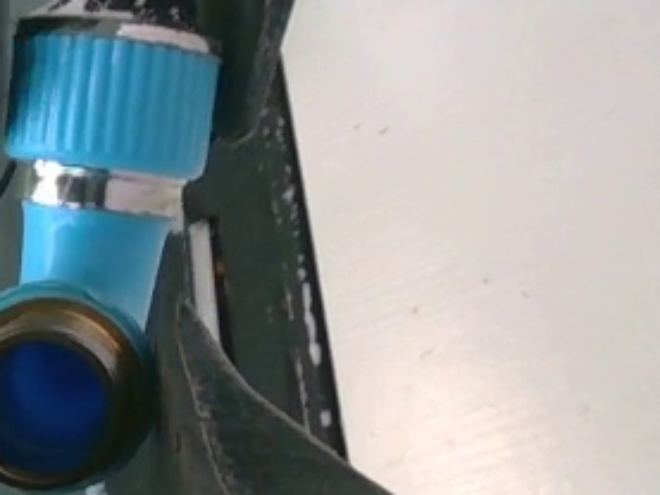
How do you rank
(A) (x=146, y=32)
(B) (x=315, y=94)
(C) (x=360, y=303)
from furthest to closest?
(B) (x=315, y=94), (C) (x=360, y=303), (A) (x=146, y=32)

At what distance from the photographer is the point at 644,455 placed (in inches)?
14.41

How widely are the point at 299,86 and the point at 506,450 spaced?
0.211 metres

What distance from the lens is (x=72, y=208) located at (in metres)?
0.166

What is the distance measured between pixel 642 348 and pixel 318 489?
313 mm

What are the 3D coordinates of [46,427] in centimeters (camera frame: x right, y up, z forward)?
(-3.3, -2.1, 11.7)

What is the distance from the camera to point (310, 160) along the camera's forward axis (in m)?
0.491

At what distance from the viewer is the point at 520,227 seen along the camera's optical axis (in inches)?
16.67

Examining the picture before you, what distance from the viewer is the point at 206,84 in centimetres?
17.5

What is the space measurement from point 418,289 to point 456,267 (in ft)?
0.056

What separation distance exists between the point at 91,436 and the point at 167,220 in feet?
0.209

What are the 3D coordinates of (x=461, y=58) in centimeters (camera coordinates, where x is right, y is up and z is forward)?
(5.4, 8.3, 47.2)

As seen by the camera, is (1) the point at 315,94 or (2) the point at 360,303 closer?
(2) the point at 360,303

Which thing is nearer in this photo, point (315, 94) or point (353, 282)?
point (353, 282)

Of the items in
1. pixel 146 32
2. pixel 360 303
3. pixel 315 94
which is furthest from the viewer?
pixel 315 94

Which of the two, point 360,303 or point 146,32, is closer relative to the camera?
point 146,32

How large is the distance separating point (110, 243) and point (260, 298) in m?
0.304

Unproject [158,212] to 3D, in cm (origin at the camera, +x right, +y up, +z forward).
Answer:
(-2.9, 0.6, 17.2)

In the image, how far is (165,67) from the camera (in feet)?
0.547

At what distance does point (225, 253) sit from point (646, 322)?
0.190 meters

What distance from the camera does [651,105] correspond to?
0.416 meters

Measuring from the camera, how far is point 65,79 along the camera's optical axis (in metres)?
0.163

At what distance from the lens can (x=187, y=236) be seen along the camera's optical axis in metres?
0.510
